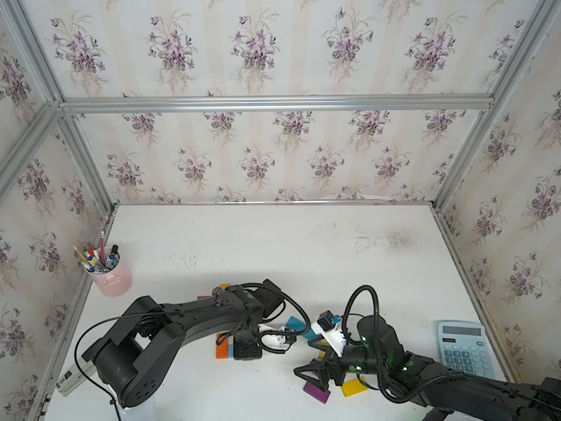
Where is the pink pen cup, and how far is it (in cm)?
(116, 281), 94.9 cm
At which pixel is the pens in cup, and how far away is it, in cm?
(102, 259), 97.0 cm
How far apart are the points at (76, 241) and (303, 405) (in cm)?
83.3
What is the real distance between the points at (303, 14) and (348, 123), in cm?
33.7
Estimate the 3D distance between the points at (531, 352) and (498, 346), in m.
0.082
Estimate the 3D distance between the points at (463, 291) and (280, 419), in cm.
64.9
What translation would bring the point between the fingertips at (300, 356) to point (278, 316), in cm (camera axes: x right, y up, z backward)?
-5.2, 9.7, 1.8
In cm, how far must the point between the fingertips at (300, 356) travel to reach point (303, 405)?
12.2
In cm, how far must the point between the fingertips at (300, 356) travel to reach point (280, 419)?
15.0
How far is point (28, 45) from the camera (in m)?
0.827
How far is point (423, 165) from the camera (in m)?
1.174
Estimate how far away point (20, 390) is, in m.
0.822
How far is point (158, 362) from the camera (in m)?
0.465
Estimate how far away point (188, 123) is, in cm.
105.4
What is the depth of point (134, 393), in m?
0.463
